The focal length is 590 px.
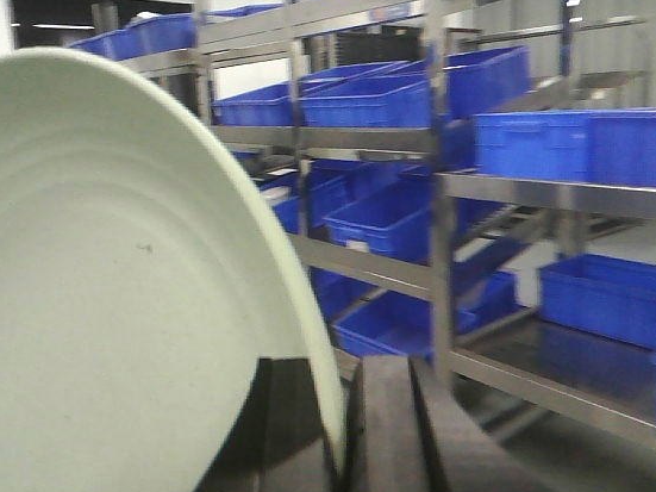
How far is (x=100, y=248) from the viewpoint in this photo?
177 millimetres

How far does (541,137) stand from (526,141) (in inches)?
1.57

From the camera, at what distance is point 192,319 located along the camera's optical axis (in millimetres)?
162

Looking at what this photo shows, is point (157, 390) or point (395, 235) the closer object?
point (157, 390)

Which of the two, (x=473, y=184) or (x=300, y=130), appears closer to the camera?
(x=473, y=184)

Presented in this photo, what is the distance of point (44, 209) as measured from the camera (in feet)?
0.600

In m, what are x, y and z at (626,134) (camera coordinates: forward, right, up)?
(1.322, 0.674, 0.253)

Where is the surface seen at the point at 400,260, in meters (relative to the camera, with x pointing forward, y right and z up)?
(1.900, 0.235, -0.046)

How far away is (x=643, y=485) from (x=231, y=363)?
209.8 centimetres

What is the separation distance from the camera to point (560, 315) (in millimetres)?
1905

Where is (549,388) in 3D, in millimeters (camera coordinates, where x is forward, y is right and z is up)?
(1586, 595, -385)

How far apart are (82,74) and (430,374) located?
0.112 meters

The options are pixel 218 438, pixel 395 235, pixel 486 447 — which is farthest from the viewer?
pixel 395 235

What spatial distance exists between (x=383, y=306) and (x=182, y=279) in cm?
224.3

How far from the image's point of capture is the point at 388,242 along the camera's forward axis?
190.9 cm

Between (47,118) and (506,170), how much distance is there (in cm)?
152.9

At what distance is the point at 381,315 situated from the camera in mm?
2381

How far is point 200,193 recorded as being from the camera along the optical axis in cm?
14.6

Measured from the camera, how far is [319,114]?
6.782 feet

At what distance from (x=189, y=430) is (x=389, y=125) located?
175.8cm

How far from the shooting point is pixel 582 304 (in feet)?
5.973

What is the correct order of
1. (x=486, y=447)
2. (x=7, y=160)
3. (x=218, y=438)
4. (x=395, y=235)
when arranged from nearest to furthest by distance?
(x=486, y=447)
(x=218, y=438)
(x=7, y=160)
(x=395, y=235)

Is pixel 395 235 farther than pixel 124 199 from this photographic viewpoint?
Yes
